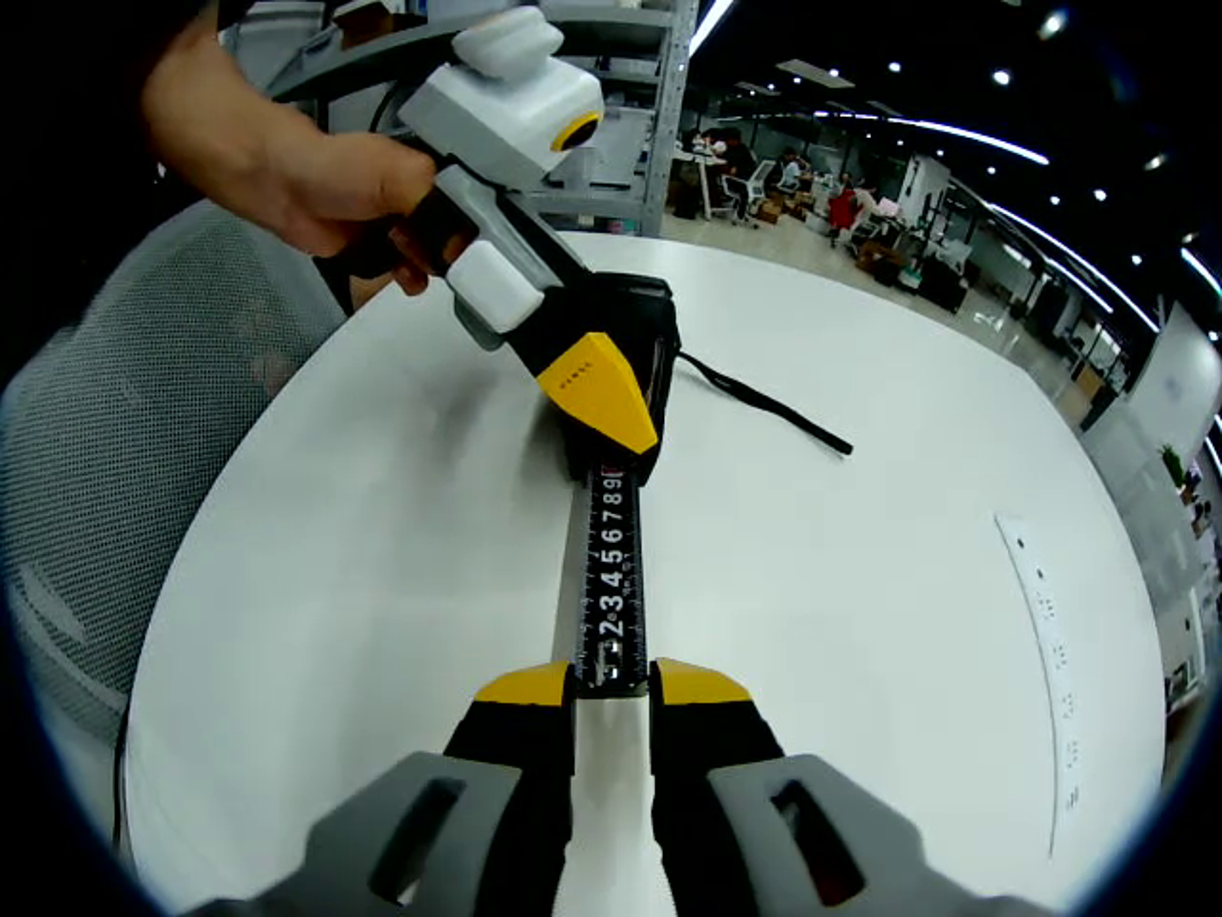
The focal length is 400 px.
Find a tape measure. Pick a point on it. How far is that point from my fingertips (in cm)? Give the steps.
Where the fingertips would meet: pixel (635, 657), depth: about 12.5 cm
Tape measure: pixel (613, 658), depth: about 11.6 cm
Forward = object depth - fingertip depth = 11.6 - 12.5 = -0.9 cm
Right of the fingertips: about -0.7 cm
Down from the fingertips: about -0.4 cm
Distance = sqrt(forward^2 + right^2 + down^2) = sqrt((-0.9)^2 + (-0.7)^2 + (-0.4)^2) = 1.2 cm
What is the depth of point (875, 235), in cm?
345.7
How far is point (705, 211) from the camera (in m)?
3.549
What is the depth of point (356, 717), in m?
0.110
